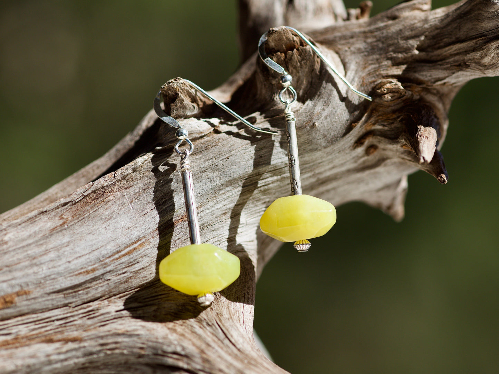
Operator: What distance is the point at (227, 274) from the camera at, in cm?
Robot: Roughly 11.0 centimetres.
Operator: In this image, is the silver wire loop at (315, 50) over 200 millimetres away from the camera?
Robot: no
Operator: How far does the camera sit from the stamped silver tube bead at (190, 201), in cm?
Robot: The camera is 11.5 centimetres from the stamped silver tube bead at (190, 201).
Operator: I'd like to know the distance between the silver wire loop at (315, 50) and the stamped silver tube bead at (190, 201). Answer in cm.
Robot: Just about 4.3 centimetres.
